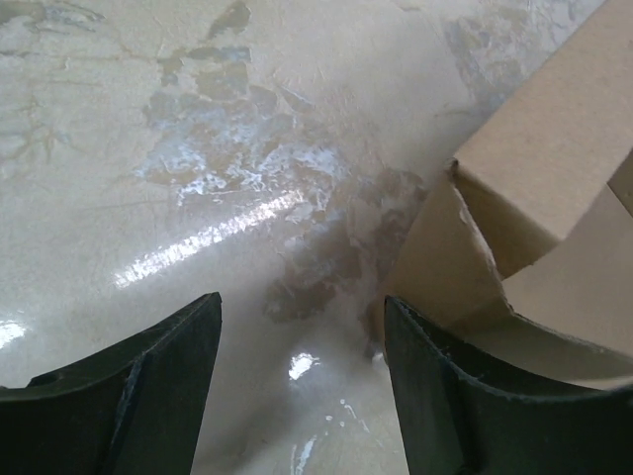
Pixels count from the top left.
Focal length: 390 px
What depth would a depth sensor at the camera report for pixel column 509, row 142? Approx. 0.086 m
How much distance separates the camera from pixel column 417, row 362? Approx. 0.100 m
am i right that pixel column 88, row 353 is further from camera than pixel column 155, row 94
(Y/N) N
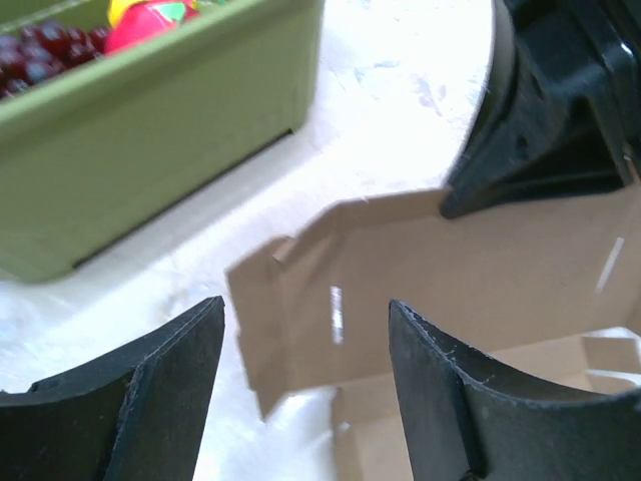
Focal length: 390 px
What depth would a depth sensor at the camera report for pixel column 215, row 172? Approx. 0.350 m
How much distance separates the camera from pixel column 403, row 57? Approx. 0.468 m
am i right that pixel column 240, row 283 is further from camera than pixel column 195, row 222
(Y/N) N
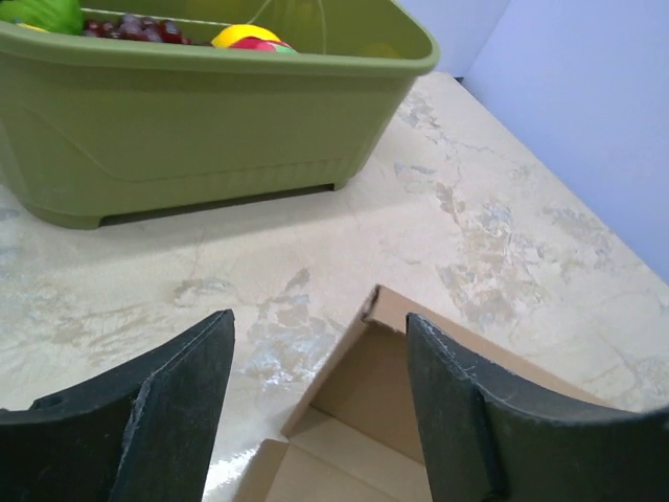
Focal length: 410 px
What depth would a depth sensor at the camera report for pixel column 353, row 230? Approx. 0.434 m
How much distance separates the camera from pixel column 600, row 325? Approx. 0.478 m
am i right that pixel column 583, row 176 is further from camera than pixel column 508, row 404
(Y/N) Y
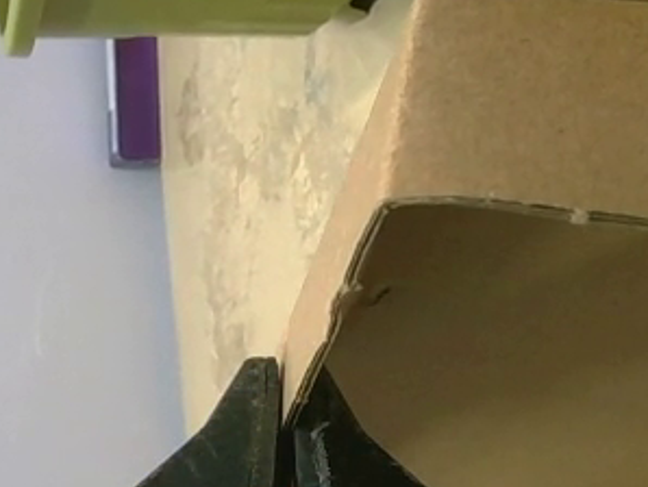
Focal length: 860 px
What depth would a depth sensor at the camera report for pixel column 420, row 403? Approx. 0.157 m
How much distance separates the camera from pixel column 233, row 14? Approx. 0.380 m
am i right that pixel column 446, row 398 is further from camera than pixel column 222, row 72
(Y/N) N
